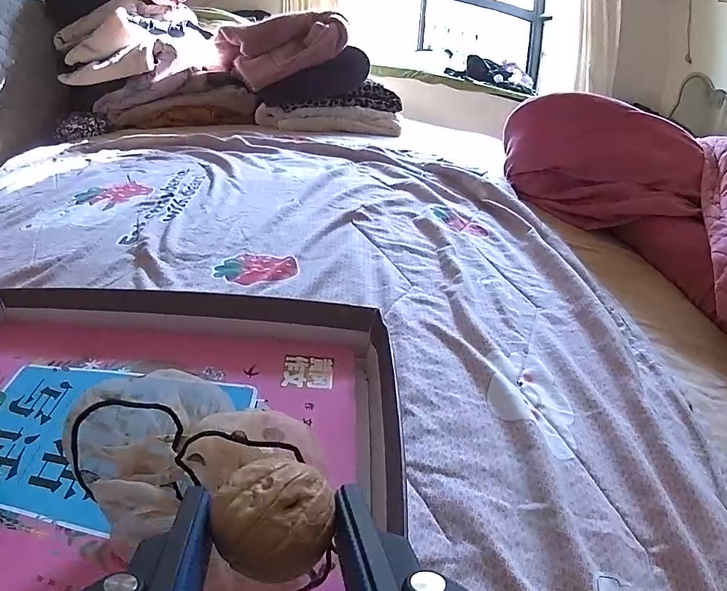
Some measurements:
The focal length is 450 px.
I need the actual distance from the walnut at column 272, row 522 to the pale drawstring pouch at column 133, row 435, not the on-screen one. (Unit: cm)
8.2

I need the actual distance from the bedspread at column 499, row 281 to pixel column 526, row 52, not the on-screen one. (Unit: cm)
343.9

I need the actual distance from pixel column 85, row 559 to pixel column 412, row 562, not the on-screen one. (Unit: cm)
14.6

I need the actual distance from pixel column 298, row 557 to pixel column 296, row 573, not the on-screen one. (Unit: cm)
0.6

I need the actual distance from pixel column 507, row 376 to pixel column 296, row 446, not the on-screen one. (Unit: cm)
18.4

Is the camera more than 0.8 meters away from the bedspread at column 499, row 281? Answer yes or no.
No.

